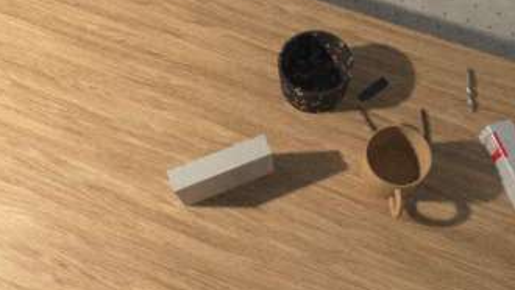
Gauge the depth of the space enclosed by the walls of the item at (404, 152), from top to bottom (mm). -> 73mm
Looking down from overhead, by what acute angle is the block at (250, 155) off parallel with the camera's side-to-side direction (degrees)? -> 21°
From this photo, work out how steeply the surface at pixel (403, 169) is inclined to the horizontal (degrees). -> 0°
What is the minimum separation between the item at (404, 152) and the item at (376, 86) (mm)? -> 78mm
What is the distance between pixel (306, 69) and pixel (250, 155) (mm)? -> 206mm
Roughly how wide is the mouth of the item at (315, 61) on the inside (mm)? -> 102mm
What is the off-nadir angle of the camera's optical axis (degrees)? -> 22°
